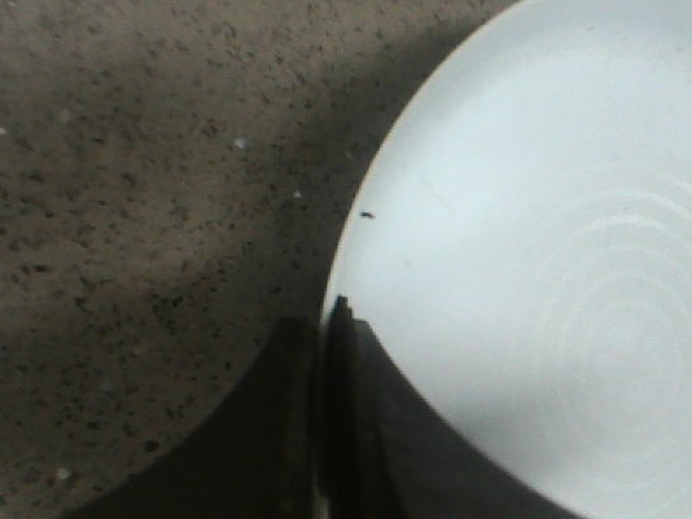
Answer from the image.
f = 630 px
how far away is the spot at 156,159 from the camera in this shot
Measure in m. Round it.
Close to 0.16 m.
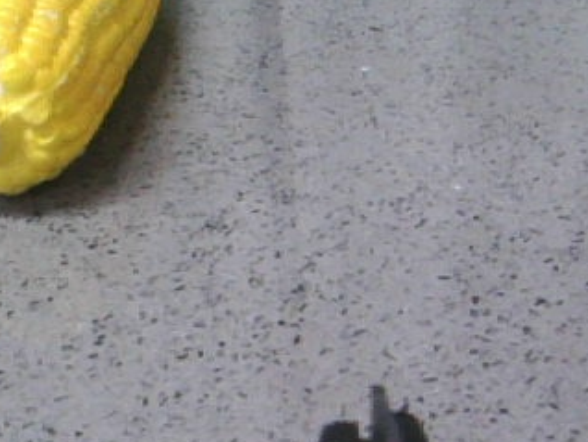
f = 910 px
how far away is the spot at 433,402 from the camera in this shot
Measure in m. Round it.
Close to 0.18 m.
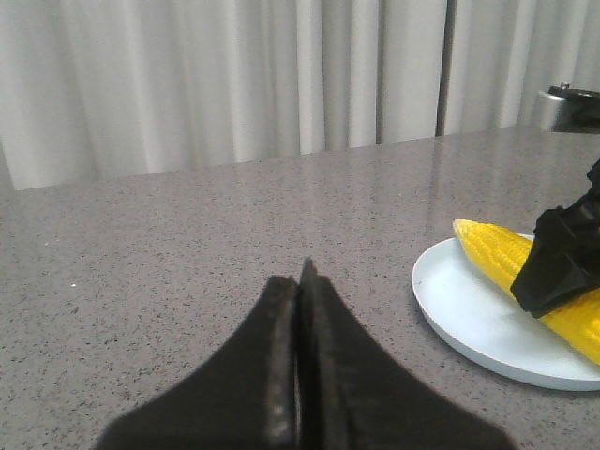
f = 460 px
how far away is the spot at 506,244 from the camera in this shot
Measure in m. Round it.
Close to 0.38 m.
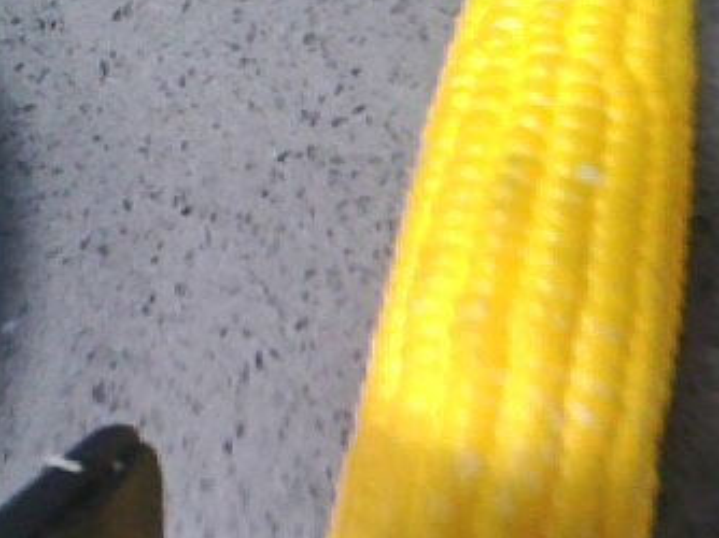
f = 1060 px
how far away is the spot at 681,158 from the camera in this shot
Measure in m. Round it.
Close to 0.17 m.
